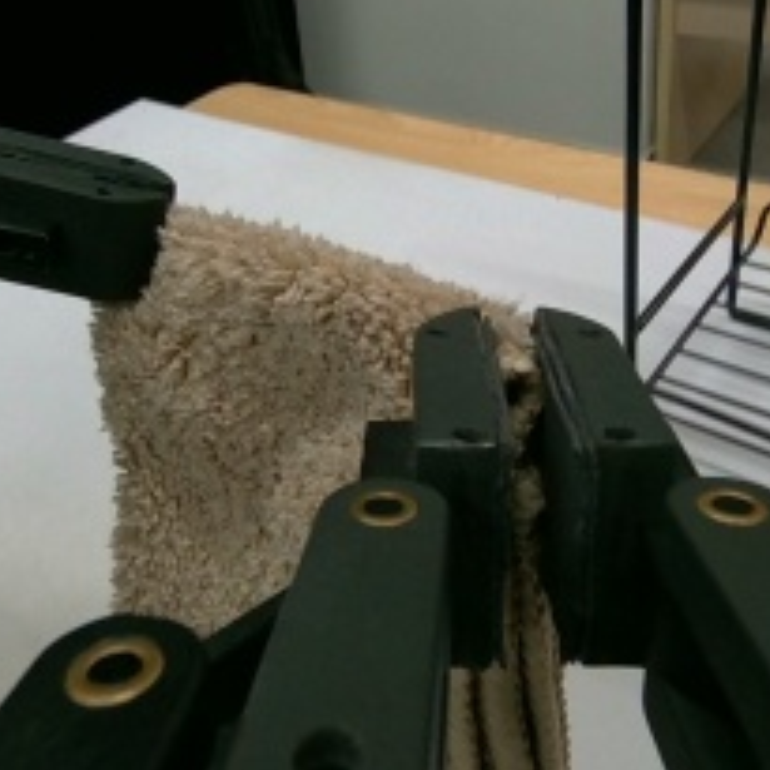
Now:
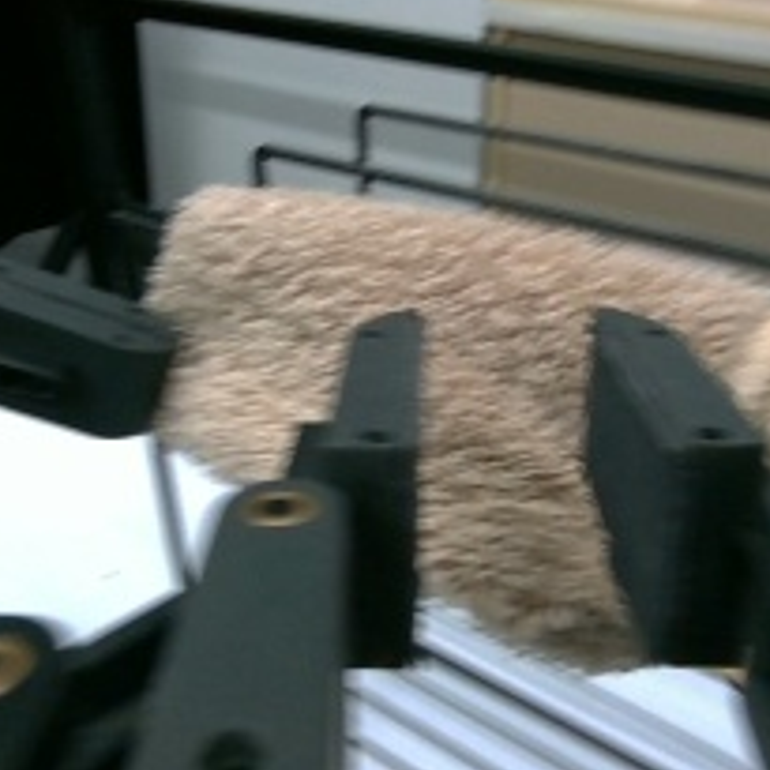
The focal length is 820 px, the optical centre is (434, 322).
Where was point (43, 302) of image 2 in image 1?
moved
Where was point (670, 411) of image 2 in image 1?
on the gripper
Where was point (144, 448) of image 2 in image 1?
[422, 194]
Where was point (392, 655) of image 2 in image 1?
on the gripper
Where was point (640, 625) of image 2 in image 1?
on the gripper
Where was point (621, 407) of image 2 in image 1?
on the gripper
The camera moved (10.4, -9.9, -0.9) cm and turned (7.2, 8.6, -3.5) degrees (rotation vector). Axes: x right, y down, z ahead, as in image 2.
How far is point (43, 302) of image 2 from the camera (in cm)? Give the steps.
Match in image 1: it moved, so can't triangulate
Estimated depth ≈ 15.2 cm
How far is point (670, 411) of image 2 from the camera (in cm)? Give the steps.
Match in image 1: it moves with the camera, so can't triangulate
Estimated depth ≈ 7.7 cm
